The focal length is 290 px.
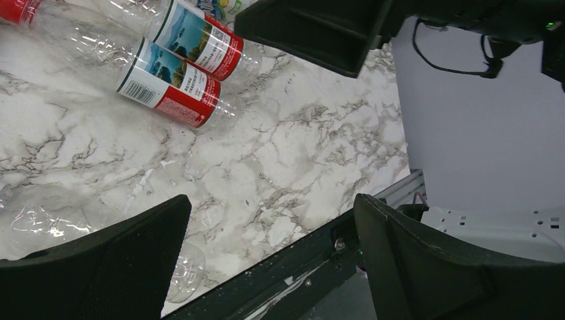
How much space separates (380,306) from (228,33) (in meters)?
0.33

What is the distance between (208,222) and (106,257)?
12.25 inches

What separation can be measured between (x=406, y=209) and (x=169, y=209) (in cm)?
49.6

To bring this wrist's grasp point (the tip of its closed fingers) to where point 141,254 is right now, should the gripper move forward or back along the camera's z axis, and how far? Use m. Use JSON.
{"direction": "back", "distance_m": 0.050}

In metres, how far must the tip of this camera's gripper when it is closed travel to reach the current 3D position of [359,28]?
0.11

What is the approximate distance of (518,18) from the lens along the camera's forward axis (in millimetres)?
183

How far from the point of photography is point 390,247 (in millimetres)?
102

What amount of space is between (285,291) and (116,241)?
1.390 feet

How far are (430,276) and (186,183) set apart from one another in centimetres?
33.2

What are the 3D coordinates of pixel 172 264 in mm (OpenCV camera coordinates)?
(-50, 45, 128)

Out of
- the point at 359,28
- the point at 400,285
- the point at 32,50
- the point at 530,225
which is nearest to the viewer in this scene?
the point at 400,285

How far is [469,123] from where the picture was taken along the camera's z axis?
0.69m

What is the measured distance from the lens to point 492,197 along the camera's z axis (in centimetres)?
69.6

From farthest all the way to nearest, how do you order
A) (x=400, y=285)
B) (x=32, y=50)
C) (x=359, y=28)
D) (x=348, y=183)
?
1. (x=348, y=183)
2. (x=32, y=50)
3. (x=359, y=28)
4. (x=400, y=285)

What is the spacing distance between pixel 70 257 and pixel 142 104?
10.55 inches

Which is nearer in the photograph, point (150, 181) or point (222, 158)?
point (150, 181)

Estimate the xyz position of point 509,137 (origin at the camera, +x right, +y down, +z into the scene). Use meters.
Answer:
(0.502, -0.060, 0.640)

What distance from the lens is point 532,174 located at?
627mm

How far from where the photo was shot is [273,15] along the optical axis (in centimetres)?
16.5

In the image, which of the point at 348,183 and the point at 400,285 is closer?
the point at 400,285

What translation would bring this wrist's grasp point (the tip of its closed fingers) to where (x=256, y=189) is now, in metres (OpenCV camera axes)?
(-0.036, 0.021, 0.287)

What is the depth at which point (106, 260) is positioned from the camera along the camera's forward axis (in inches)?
3.14

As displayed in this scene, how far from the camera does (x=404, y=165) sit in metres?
0.75

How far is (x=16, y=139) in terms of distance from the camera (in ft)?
0.85

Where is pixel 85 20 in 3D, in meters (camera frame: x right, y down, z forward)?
(-0.208, -0.149, 0.297)

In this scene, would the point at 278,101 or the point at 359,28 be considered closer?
the point at 359,28

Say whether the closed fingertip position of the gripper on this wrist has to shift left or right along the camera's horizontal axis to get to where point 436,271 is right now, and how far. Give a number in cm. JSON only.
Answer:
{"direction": "right", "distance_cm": 4.5}
